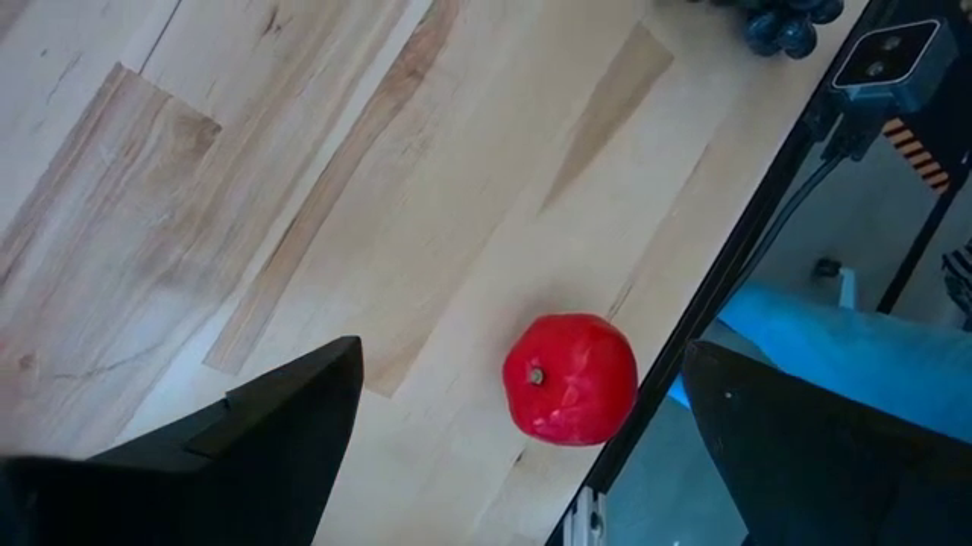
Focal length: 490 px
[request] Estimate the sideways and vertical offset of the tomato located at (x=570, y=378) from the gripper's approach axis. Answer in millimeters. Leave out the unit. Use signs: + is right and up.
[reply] 27, -65
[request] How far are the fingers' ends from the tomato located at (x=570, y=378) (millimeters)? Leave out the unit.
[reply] 123
